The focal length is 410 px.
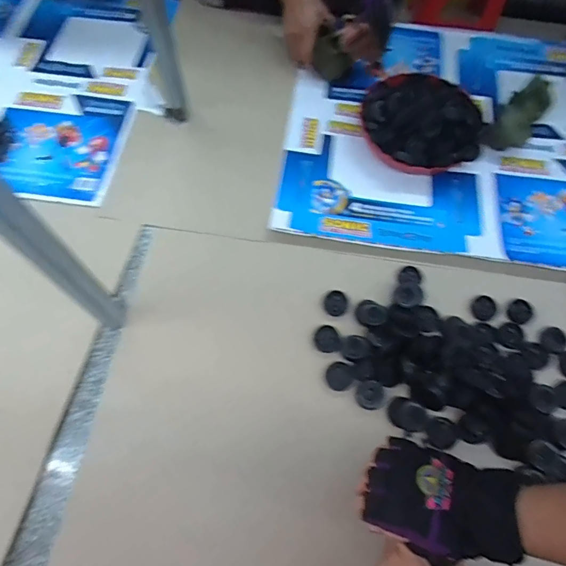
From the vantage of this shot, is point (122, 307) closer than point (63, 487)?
No

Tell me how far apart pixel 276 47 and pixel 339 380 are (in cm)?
83.5

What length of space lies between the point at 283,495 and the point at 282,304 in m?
0.282

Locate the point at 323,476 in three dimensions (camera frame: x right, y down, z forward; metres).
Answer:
(0.055, 0.263, 0.553)

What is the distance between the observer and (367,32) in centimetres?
81.8

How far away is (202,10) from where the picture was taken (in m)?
1.009

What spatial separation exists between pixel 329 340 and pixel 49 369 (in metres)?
0.521

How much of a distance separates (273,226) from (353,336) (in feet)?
0.793

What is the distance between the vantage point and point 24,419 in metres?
0.712

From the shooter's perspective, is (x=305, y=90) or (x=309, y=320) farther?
(x=305, y=90)

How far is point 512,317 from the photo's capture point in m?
0.675

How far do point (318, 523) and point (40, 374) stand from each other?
1.814ft

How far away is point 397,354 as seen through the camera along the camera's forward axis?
606 millimetres

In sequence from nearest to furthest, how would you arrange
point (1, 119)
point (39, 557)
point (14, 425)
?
point (39, 557), point (14, 425), point (1, 119)

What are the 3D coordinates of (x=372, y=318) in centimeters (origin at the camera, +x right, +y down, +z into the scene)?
(14.1, 5.6, 63.6)

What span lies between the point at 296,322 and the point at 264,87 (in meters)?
0.718

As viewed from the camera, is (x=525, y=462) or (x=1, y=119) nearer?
(x=525, y=462)

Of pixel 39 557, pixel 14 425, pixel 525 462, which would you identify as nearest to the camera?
pixel 39 557

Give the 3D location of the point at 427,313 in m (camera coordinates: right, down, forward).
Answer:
(0.238, 0.051, 0.672)

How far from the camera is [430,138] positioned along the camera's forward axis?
0.710 m

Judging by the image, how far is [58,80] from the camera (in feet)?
2.933

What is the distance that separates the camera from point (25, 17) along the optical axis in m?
0.989

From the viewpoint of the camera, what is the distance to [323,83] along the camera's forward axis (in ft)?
2.937
